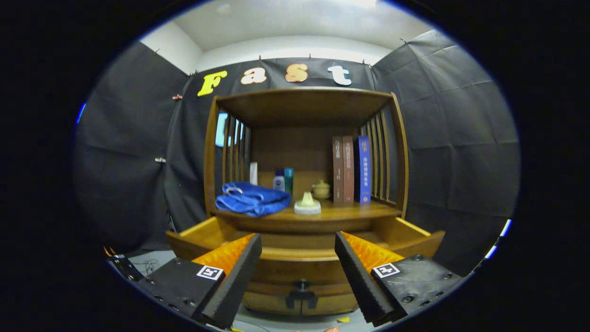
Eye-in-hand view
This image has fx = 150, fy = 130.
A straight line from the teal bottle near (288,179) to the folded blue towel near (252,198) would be 25.3 cm long.
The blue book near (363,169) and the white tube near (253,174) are 44.6 cm apart.
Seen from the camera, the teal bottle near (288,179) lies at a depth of 64.5 cm.
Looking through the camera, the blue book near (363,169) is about 51.5 cm away.
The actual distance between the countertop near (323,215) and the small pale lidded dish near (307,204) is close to 5.6 cm.
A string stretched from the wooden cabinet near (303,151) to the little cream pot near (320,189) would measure 22.8 cm.
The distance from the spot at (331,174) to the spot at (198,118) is 122.2 cm.
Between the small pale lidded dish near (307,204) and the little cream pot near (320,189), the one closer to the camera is the small pale lidded dish.
